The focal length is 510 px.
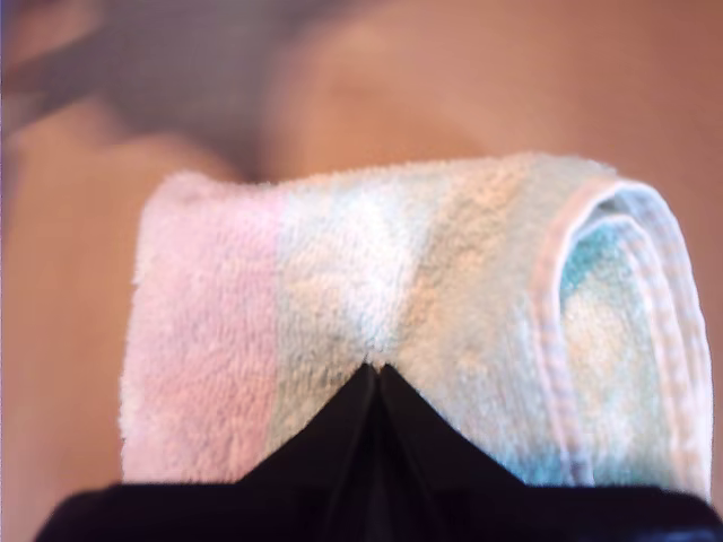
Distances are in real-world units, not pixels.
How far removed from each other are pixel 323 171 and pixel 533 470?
0.097 meters

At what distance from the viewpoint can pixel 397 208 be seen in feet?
0.455

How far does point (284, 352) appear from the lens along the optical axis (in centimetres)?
13.1

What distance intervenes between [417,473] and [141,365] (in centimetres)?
8.6

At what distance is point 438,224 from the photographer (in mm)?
136

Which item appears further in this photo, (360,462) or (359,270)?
(359,270)

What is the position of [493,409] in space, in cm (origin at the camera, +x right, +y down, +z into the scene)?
(3.0, 3.3, 12.4)

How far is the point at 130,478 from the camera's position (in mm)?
132

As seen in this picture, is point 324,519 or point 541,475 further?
point 541,475

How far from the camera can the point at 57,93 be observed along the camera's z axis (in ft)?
0.513

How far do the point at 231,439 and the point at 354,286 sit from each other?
0.162ft

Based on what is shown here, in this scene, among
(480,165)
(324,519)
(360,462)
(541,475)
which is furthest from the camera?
(480,165)

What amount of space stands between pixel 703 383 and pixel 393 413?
86 millimetres

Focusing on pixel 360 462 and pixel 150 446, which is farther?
pixel 150 446

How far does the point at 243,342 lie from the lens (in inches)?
5.21

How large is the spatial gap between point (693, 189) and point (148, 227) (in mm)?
154

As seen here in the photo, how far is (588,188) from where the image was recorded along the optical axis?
0.415ft

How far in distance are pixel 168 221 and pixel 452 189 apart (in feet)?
0.257

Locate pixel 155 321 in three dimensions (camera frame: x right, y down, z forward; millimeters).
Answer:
(-57, 13, 136)

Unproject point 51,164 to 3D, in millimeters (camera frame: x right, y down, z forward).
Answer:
(-93, -32, 151)

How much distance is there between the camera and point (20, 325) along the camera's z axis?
0.140 m

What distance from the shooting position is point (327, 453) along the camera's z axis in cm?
8.6

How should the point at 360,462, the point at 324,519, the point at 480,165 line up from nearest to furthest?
the point at 324,519, the point at 360,462, the point at 480,165
